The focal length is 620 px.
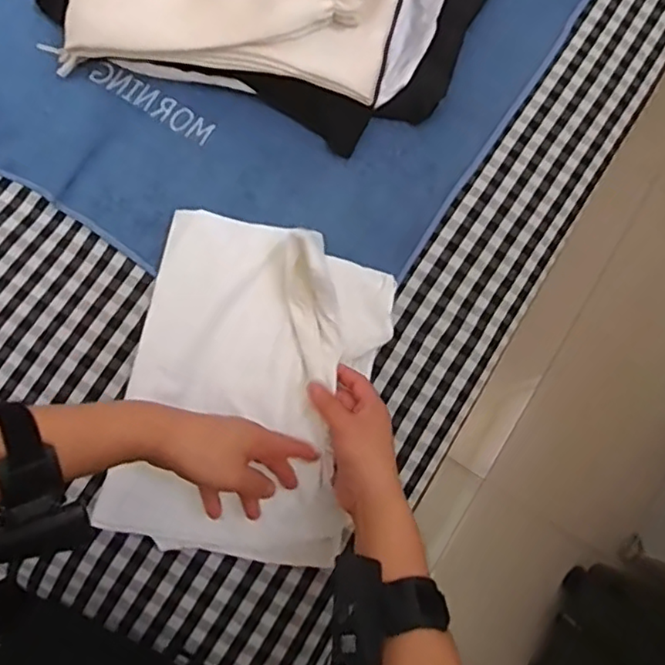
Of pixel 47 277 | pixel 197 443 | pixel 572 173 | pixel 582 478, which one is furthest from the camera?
pixel 582 478

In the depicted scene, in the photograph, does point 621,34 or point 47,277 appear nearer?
point 47,277

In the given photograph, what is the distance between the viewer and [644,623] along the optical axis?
97.6cm

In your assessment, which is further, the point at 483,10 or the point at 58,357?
the point at 483,10

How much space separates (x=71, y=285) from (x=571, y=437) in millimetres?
1090

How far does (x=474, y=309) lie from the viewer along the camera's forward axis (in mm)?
651

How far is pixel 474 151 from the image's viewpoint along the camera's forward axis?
26.23 inches

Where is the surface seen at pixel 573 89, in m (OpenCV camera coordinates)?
(0.275, -0.277, 0.702)

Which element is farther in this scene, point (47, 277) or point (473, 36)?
point (473, 36)

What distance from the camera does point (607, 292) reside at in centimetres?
136.8

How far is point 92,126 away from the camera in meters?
0.666

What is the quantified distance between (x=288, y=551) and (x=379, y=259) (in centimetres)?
29.9

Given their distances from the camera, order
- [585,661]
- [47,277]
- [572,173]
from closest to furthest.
1. [47,277]
2. [572,173]
3. [585,661]

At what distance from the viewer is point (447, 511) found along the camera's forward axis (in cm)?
139.9

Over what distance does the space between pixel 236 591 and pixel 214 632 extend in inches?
1.70

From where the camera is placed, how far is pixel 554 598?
1.295m

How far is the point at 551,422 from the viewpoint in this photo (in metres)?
1.368

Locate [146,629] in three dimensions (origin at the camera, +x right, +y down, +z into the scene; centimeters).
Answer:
(-17.2, 27.4, 56.8)

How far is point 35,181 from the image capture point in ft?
2.122

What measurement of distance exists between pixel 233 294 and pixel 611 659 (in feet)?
2.967

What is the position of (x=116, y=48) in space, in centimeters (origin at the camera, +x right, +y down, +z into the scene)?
(-22.5, -29.5, 64.0)

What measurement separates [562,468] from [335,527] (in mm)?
906

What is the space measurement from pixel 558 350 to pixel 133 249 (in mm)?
1031
